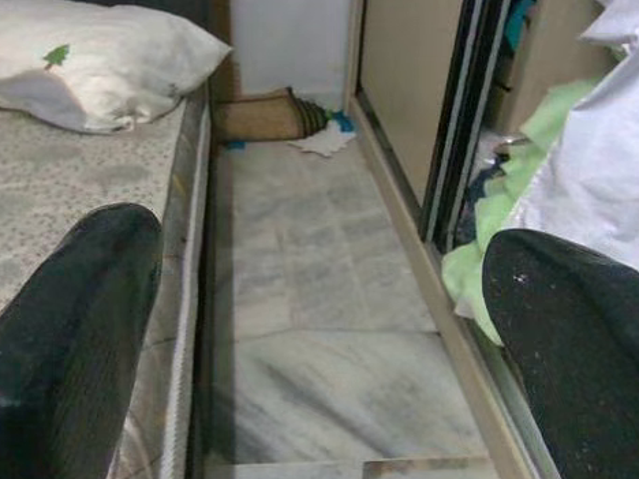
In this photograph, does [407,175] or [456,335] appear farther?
[407,175]

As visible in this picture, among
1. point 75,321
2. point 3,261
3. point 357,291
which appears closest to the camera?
point 75,321

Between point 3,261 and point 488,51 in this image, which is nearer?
point 3,261

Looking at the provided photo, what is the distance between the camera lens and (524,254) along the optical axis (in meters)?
0.091

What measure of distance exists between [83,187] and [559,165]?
2.143ft

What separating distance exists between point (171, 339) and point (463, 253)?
0.512 meters

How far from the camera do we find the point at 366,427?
3.182 ft

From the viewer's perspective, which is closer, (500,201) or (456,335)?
(500,201)

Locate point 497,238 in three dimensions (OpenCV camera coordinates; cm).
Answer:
(3.2, 0.0, 10.2)

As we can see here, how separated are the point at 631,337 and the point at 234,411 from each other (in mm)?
967

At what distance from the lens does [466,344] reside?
3.355 ft

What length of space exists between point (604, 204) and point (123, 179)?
2.141ft

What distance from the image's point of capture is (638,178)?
67.3 cm

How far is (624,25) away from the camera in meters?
0.662

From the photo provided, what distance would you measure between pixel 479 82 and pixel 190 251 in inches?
23.25

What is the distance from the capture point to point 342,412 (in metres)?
0.988

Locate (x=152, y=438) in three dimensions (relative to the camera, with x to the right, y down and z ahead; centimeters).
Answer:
(-16.0, 19.0, 52.8)

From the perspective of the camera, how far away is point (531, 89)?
100.7 centimetres

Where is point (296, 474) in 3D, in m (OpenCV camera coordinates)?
(-0.038, 0.376, 0.903)

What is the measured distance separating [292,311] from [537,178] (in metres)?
0.573

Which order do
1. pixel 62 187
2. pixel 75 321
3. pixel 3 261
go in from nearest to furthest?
pixel 75 321 < pixel 3 261 < pixel 62 187

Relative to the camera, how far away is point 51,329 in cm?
6.2

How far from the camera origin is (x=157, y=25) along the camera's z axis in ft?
3.245
